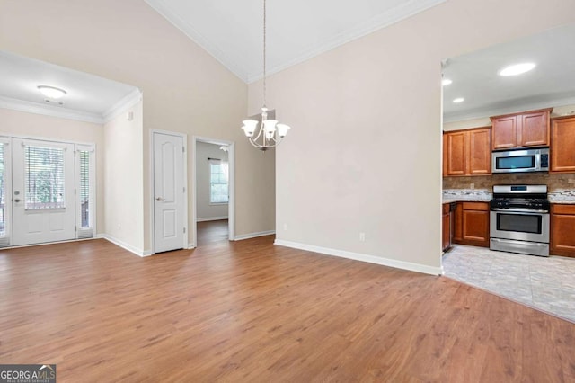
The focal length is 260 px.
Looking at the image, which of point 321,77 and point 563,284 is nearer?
point 563,284

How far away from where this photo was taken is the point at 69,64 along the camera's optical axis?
3820 mm

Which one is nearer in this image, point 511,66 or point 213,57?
point 511,66

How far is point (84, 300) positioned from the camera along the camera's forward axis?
286cm

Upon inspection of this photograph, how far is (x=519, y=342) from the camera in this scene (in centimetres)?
208

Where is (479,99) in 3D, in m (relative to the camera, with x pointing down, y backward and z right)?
(-1.75, -4.99, 3.64)

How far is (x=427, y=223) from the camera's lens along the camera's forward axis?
368cm

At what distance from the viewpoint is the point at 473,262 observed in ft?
14.2

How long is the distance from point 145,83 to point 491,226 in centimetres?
701

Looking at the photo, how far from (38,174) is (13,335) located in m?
4.90

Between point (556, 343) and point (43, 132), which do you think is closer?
point (556, 343)

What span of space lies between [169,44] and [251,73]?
1.77 m

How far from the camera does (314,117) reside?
16.3ft

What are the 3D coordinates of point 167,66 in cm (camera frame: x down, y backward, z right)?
(-232, -490, -224)

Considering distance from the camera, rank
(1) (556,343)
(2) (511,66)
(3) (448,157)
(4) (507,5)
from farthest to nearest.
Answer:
(3) (448,157), (2) (511,66), (4) (507,5), (1) (556,343)

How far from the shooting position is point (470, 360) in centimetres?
186

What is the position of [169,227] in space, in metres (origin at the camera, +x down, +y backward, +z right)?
(0.68, -5.05, -2.27)

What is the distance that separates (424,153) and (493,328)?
2218 mm

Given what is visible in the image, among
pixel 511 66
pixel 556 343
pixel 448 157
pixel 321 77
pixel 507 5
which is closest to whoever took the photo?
pixel 556 343

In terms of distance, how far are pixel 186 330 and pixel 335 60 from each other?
4540mm

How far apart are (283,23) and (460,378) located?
5049 millimetres

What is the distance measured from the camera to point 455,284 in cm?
329

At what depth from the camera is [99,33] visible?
4.05 metres
